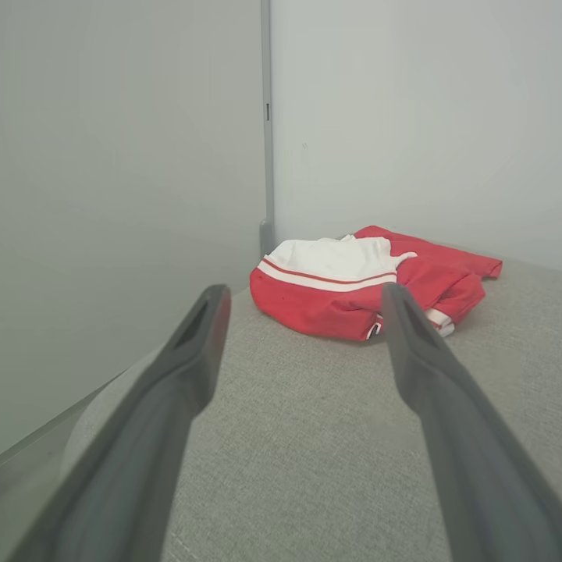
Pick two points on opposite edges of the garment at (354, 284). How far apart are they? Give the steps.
True size ≈ 29.3 cm
Edge pixels: (250, 291), (497, 275)
Size in the image = √((497 − 250)² + (291 − 275)²) = 248 px
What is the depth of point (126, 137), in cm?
64.0
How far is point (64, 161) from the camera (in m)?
0.571
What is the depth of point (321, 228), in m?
0.954
